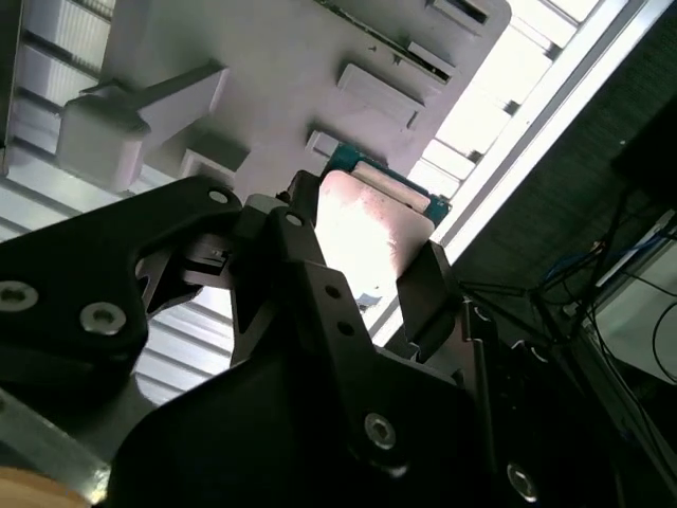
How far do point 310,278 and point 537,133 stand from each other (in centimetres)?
26.1

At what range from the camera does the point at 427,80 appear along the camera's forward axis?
24.9cm

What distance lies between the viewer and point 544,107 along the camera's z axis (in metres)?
0.28

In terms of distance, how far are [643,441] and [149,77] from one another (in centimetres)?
119.6

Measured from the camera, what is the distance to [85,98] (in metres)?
0.16

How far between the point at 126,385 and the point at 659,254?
4.459 ft

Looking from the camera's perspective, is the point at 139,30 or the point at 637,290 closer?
the point at 139,30

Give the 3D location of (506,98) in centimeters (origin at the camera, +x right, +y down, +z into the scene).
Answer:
(11.3, -10.2, 27.9)

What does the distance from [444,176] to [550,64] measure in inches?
3.81

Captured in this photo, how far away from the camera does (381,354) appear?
0.279ft

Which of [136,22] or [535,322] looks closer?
[136,22]

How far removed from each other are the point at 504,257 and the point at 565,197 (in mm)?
242

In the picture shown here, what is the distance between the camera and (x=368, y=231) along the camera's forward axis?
6.04 inches

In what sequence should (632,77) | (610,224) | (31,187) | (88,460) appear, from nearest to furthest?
(88,460), (31,187), (632,77), (610,224)

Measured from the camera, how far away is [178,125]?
0.754ft

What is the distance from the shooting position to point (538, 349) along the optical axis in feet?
0.37

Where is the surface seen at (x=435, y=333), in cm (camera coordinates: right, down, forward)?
(3.0, 2.6, 13.0)

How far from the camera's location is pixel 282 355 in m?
0.08

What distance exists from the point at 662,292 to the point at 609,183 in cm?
34.0

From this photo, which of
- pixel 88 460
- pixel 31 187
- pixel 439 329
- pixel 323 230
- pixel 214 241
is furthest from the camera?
pixel 31 187

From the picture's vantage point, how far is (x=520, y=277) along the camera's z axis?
1.31 meters

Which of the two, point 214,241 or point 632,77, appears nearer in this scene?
point 214,241

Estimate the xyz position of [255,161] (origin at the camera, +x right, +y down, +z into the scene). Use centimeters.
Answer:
(-5.9, -6.5, 30.4)
